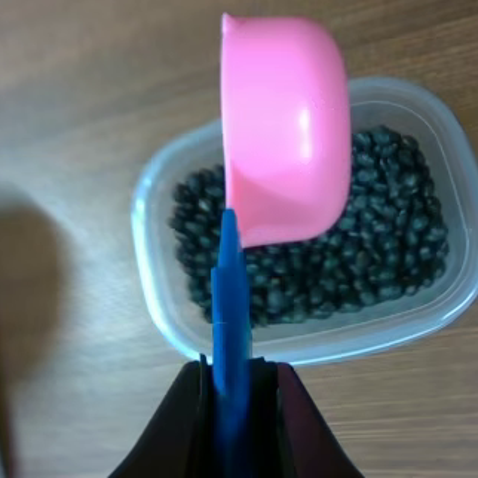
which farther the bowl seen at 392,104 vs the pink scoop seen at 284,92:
the bowl
